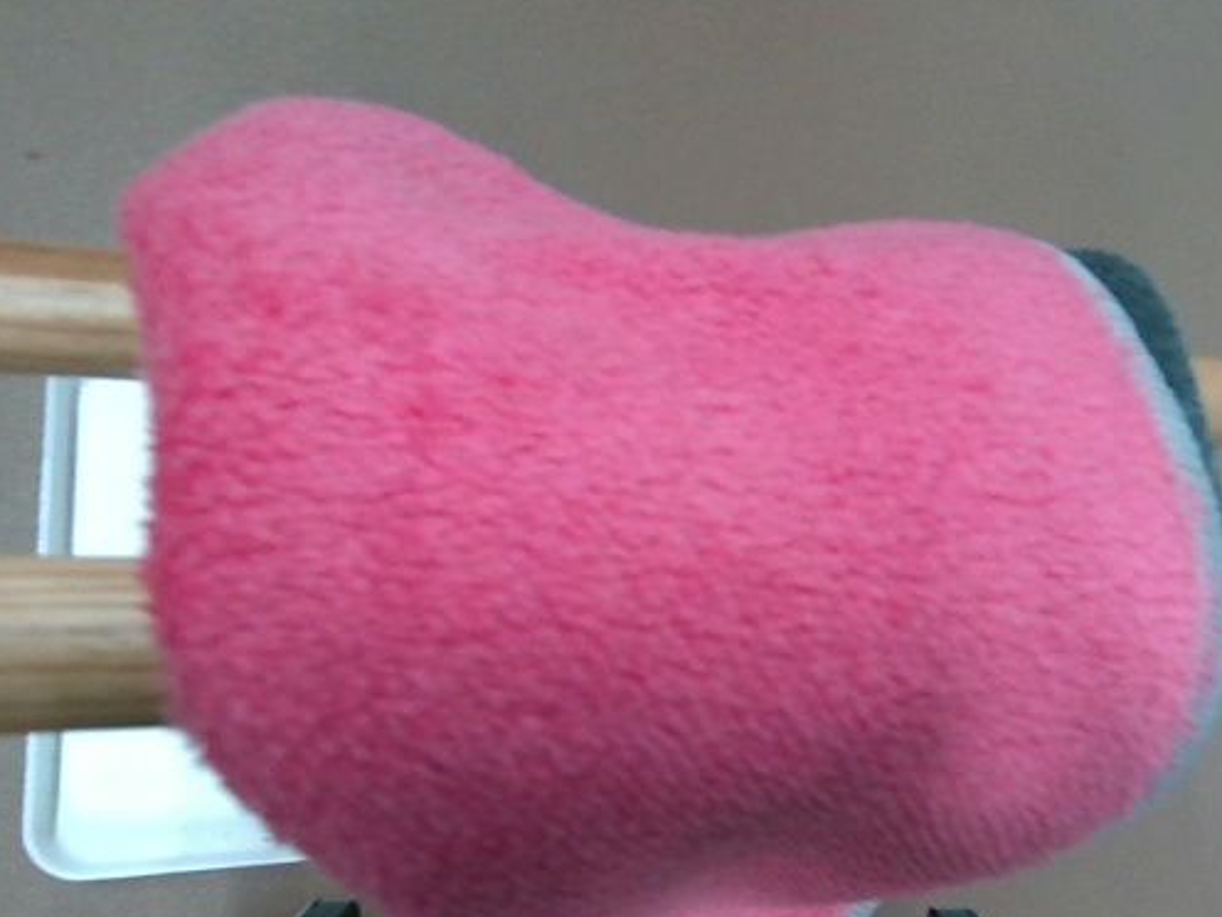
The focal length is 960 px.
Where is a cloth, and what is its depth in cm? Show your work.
Pixel: (651, 555)
Edges: (153, 496), (1214, 706)
Size in pixels = √((1214 - 153)² + (706 - 496)²) = 1082 px
Physical size ≈ 9.4 cm
Distance = focal length · physical size / size in pixels = 960 · 9.4 / 1082 = 8.3 cm
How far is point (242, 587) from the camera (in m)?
0.07
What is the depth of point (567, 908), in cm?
8.5
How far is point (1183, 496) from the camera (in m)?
0.09
